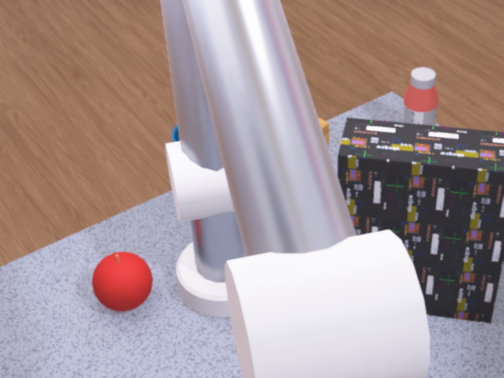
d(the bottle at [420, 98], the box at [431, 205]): 30 cm
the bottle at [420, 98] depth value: 114 cm
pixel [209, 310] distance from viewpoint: 98 cm
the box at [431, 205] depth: 88 cm
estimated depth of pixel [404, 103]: 116 cm
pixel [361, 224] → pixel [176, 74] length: 24 cm
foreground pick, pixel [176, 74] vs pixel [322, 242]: Pixel [322, 242]
